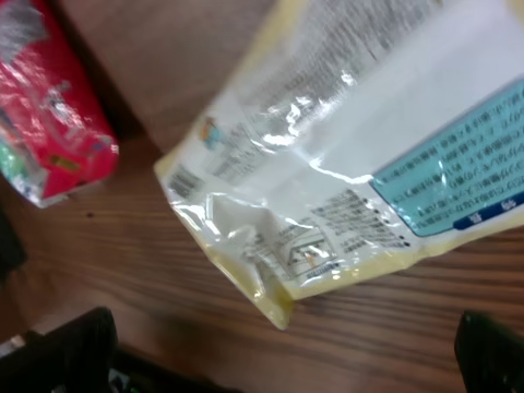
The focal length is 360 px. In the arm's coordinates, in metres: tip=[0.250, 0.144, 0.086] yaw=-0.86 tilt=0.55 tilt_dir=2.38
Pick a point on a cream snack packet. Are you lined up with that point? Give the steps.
Cream snack packet: at (416, 124)
Where the gripper would land: (373, 215)
Offset right in the picture ~ 0.012 m
Offset up in the picture ~ 0.041 m
Picture right, in the arm's axes = (cos(yaw), sin(yaw)) = (cos(-0.86), sin(-0.86)) = (0.652, -0.758)
Picture up, in the arm's axes = (-sin(yaw), cos(yaw)) = (0.758, 0.652)
Move = offset right * picture right + offset up * picture up = 0.012 * (0.652, -0.758) + 0.041 * (0.758, 0.652) = (0.039, 0.018) m
Goal = tip + move = (0.250, 0.144) + (0.039, 0.018) = (0.289, 0.162) m
Distance to move = sqrt(0.039**2 + 0.018**2) = 0.043 m
Lined up (within 0.02 m)? 0.043 >= 0.02, so no
